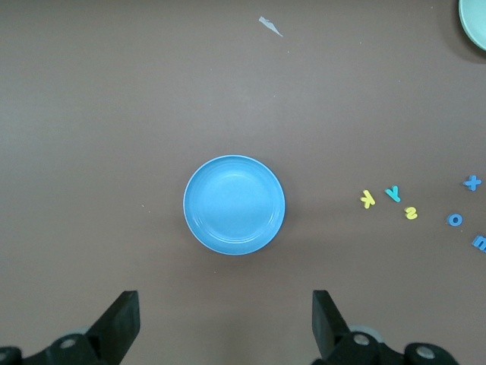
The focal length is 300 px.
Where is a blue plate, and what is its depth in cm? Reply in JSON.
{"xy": [233, 195], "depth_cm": 58.8}
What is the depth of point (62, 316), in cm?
64.2
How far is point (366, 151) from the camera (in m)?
0.571
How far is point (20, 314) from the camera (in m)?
0.646
